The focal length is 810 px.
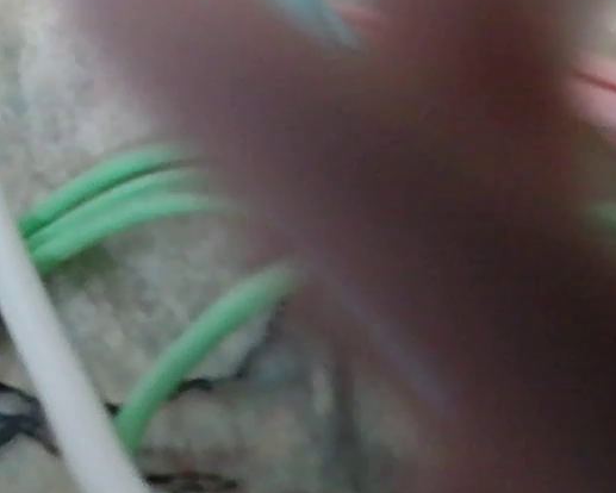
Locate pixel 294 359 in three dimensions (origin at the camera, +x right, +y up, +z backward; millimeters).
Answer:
(-2, -14, -97)

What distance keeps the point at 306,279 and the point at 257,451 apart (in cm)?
2.2

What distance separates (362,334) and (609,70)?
0.04 meters

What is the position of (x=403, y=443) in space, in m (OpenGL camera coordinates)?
(0.011, -0.022, -0.089)

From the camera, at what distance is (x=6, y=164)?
0.406 feet

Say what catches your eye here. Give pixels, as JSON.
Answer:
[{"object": "white cable", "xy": [38, 324]}]

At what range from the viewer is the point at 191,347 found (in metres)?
0.10

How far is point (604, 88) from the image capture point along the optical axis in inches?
3.24

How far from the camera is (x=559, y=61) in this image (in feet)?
0.27

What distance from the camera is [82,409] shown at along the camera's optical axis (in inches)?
3.44

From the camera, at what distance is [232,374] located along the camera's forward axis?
10.1 centimetres

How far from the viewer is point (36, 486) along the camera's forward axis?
0.11 m

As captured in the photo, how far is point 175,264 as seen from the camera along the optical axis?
10.6cm
